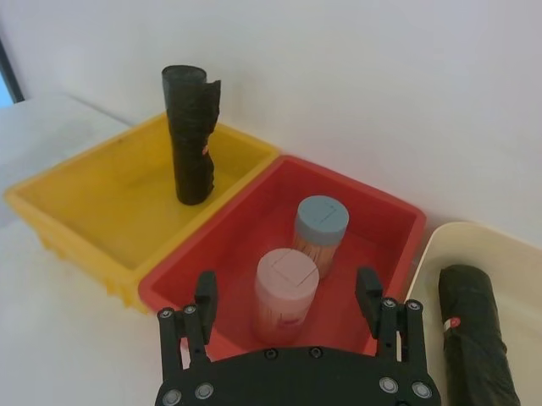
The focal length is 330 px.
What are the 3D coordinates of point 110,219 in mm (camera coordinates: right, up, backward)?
(-192, -19, -392)

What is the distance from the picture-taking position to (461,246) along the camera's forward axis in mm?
348

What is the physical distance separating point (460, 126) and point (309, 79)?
0.520 feet

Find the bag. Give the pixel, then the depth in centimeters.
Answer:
(475, 338), 28.8 centimeters

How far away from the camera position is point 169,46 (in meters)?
0.433

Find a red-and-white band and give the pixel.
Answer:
(453, 322)

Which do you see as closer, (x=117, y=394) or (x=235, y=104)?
(x=117, y=394)

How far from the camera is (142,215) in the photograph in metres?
0.402

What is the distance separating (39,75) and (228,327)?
610 mm

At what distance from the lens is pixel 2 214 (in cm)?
37.9

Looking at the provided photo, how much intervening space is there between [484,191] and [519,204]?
32 millimetres

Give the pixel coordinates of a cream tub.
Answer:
[516, 271]

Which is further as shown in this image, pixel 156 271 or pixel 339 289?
pixel 339 289

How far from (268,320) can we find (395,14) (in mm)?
281

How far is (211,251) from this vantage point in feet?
1.051

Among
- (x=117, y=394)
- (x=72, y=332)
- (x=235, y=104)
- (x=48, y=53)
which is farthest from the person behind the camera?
(x=48, y=53)

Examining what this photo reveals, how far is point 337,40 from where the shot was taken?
325mm

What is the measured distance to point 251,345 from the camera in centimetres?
30.0

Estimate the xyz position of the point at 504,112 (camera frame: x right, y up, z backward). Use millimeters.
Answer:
(199, 78, -282)

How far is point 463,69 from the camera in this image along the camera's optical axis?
282mm
